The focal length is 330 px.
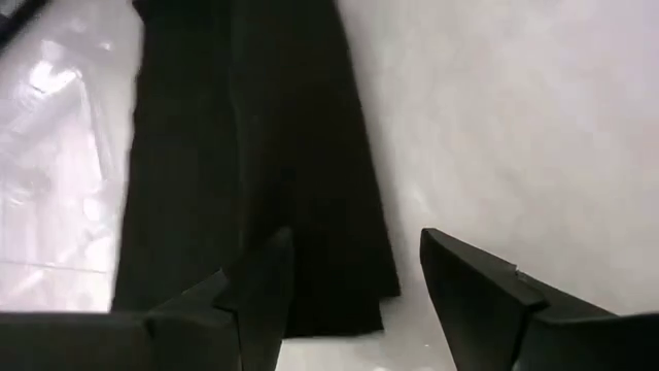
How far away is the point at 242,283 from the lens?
0.218 feet

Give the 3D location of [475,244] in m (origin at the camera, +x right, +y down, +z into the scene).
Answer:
(0.054, 0.021, 0.127)

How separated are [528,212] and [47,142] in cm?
33.1

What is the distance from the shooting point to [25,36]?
310mm

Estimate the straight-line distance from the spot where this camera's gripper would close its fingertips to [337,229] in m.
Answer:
0.035

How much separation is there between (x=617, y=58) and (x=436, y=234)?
0.097 meters

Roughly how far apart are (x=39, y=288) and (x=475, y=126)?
0.291m

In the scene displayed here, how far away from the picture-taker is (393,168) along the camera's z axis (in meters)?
0.146

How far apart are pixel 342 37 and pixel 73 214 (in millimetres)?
216

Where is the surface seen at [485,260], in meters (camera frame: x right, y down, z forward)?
(0.036, 0.017, 0.079)

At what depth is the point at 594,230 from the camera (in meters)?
0.112

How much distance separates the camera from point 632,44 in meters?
0.119

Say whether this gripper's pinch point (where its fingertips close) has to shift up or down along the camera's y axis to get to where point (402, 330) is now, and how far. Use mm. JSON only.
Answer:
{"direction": "down", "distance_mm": 37}

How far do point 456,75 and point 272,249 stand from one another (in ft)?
0.364

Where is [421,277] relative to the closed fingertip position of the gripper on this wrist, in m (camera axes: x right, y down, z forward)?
(0.025, 0.016, 0.023)

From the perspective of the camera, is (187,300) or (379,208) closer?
(187,300)

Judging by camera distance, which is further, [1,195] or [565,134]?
[1,195]

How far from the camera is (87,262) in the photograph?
21.3cm

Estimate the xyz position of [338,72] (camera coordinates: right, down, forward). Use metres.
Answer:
(0.003, -0.057, 0.163)

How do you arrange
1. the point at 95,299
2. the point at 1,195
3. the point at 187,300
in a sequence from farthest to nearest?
the point at 1,195
the point at 95,299
the point at 187,300

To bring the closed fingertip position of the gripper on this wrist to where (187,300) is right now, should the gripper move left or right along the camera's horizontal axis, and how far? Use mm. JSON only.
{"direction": "left", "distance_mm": 36}

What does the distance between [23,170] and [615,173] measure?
379mm

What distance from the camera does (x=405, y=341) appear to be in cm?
12.9

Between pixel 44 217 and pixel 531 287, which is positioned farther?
pixel 44 217

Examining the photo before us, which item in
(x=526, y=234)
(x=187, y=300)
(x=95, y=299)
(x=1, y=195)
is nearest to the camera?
(x=187, y=300)

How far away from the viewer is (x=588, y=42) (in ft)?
0.411

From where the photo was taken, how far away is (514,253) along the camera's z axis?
121 mm
